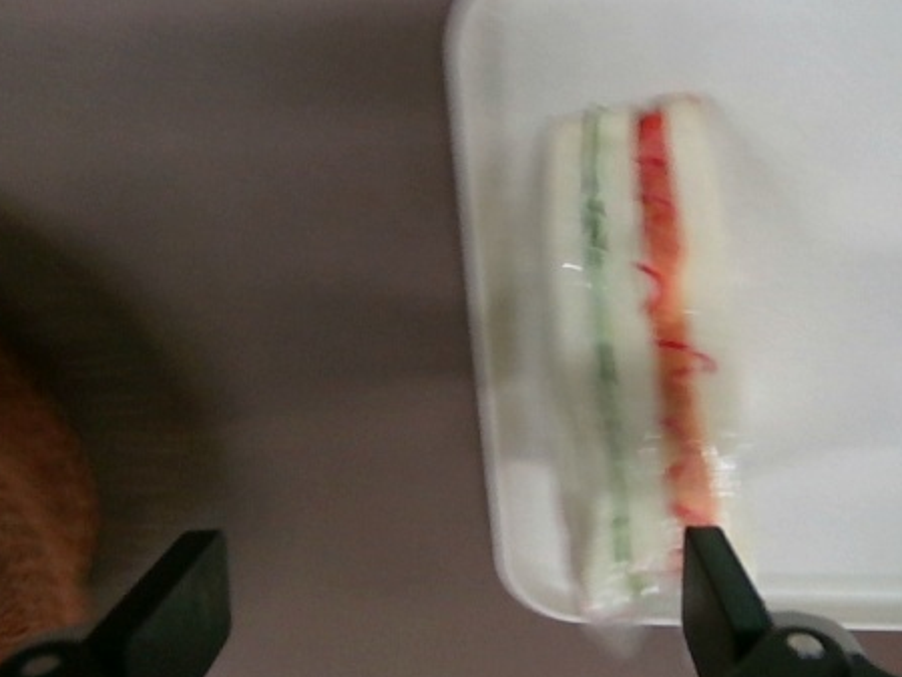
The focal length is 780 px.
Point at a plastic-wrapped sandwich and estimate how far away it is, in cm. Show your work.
Location: (639, 288)
Opposite edges: (628, 108), (658, 597)
Apparent span = sqrt((658 - 628)^2 + (597 - 108)^2) = 490 px
Physical span ≈ 15.3 cm
Distance = focal length * physical span / apparent span = 780 * 15.3 / 490 = 24.4 cm
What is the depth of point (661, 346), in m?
0.228
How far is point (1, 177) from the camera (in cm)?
28.1
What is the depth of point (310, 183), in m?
0.273
